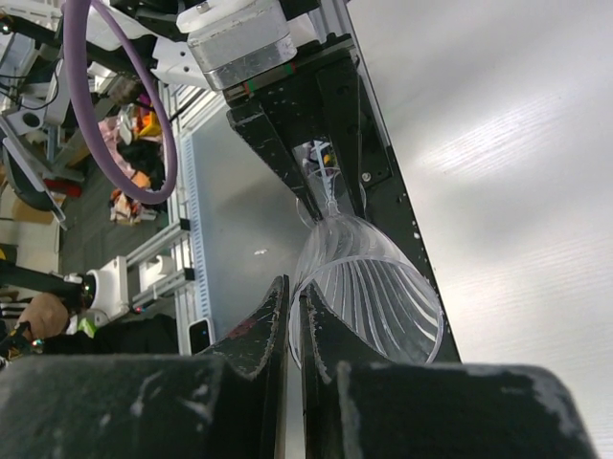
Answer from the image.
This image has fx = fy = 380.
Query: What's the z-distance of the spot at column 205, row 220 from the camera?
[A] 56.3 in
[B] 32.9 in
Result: B
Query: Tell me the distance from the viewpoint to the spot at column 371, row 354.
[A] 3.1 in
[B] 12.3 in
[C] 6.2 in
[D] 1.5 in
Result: A
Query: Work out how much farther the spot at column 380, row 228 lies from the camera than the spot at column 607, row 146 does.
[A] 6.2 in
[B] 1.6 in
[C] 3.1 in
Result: A
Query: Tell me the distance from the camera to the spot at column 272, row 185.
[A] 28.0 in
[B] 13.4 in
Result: A
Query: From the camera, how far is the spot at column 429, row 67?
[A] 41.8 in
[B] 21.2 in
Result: B
